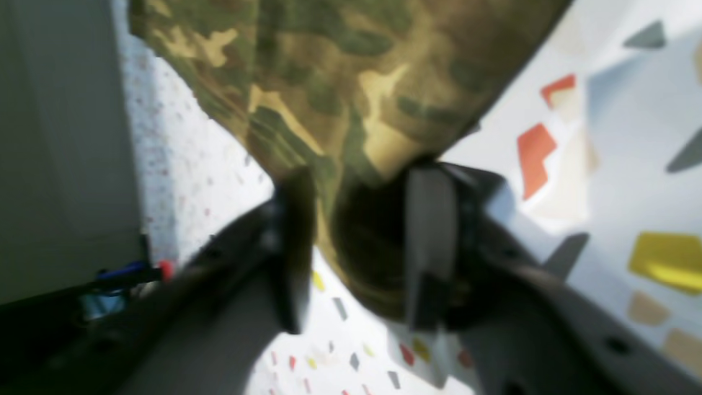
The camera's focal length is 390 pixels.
Question: Would you say the point at (576, 86) sits under 6 cm away from the camera?
Answer: No

Question: What's the camera depth reading for the point at (16, 89)?
Answer: 54.2 cm

Question: the point at (680, 63) further than 5 cm from cam
Answer: Yes

